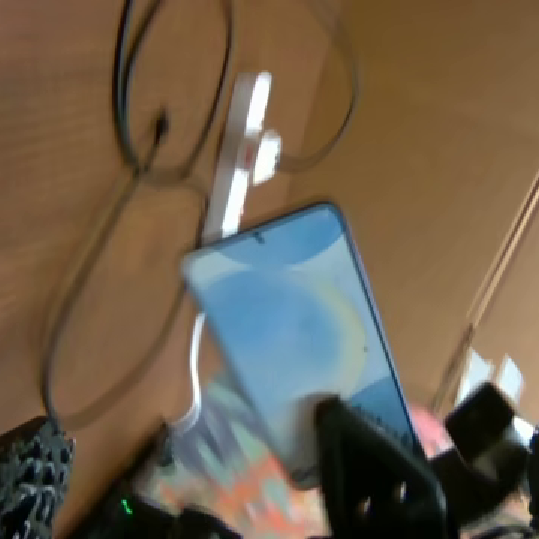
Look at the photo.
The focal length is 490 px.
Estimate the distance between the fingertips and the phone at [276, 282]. 0.140 metres
